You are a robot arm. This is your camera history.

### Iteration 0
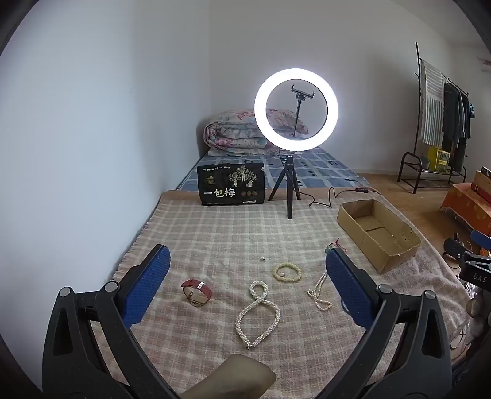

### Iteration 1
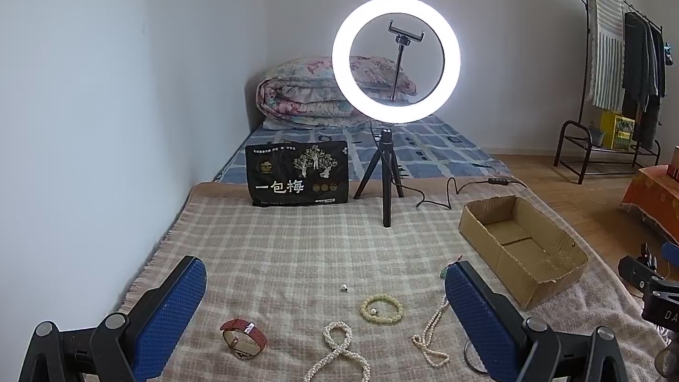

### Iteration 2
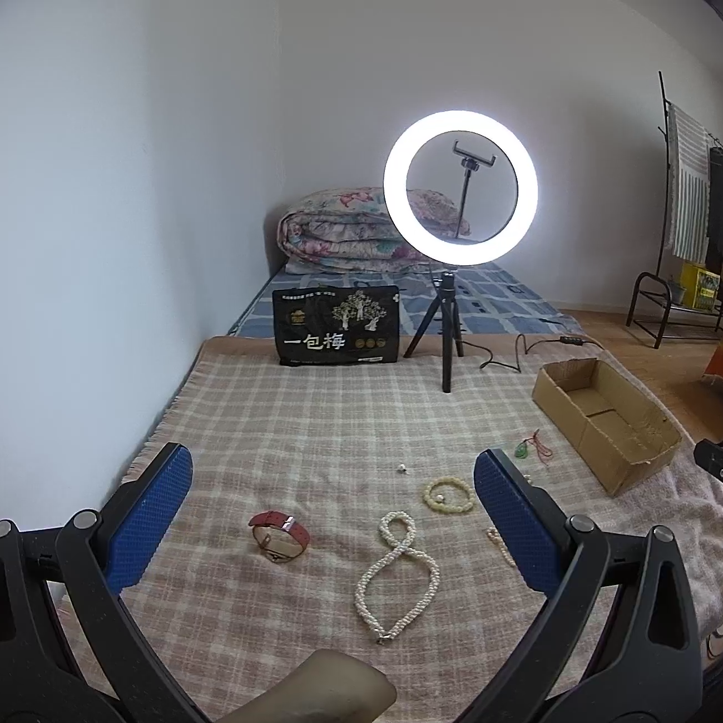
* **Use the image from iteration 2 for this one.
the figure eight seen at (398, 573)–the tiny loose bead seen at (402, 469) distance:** 5.8 inches
